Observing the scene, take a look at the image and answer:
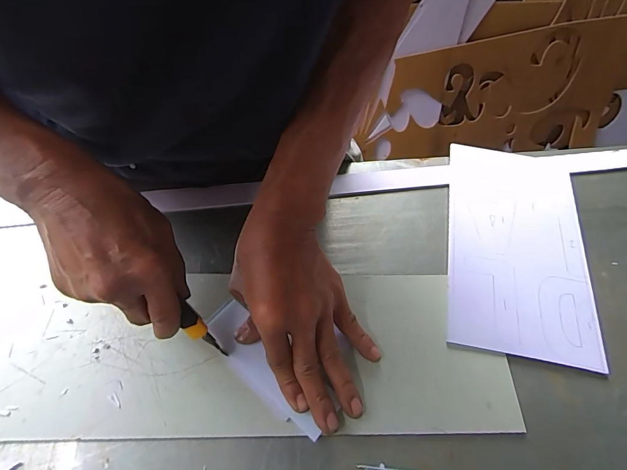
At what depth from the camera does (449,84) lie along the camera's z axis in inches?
42.71

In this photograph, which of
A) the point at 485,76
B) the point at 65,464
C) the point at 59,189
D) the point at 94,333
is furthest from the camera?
the point at 485,76

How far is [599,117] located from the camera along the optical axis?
122.4 centimetres

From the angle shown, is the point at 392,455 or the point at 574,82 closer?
the point at 392,455

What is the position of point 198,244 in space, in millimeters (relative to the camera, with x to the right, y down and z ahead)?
(-116, 9, 378)

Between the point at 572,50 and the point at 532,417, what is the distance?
3.774 ft

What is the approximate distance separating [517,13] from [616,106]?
1.807 feet

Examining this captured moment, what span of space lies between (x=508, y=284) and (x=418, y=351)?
0.116m

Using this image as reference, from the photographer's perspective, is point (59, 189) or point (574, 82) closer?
point (59, 189)

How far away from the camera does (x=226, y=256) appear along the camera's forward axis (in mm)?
379

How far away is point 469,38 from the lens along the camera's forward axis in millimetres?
996

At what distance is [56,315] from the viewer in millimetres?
338

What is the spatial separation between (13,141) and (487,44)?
45.06 inches

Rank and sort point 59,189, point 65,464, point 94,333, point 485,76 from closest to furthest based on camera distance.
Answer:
point 59,189, point 65,464, point 94,333, point 485,76

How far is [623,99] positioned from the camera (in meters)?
1.191

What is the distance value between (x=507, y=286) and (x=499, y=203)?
9.8cm

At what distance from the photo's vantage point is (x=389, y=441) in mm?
297

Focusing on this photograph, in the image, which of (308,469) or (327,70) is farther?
(308,469)

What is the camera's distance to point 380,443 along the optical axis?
0.296m

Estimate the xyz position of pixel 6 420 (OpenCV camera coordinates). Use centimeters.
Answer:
(-23.9, 14.5, 29.6)

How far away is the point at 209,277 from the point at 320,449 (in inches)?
7.03

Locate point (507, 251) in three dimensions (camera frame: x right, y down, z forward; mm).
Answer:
(200, 17, 379)

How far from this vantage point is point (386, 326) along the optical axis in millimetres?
339
